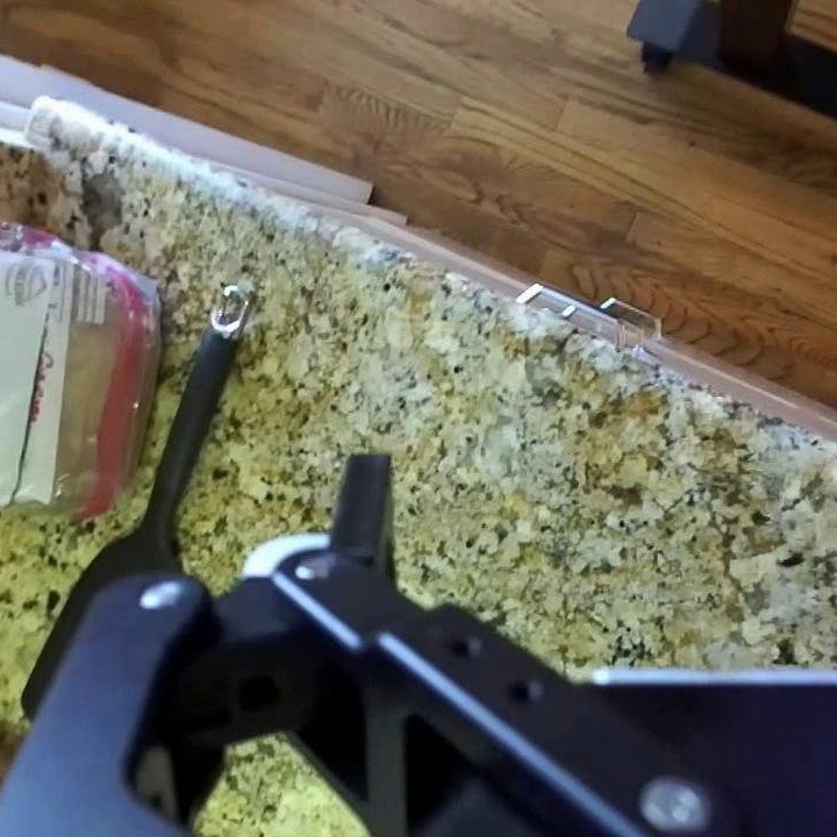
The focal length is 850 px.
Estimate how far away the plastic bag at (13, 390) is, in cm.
52.8
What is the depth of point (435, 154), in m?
1.449
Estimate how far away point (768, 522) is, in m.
0.481
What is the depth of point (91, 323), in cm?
52.3
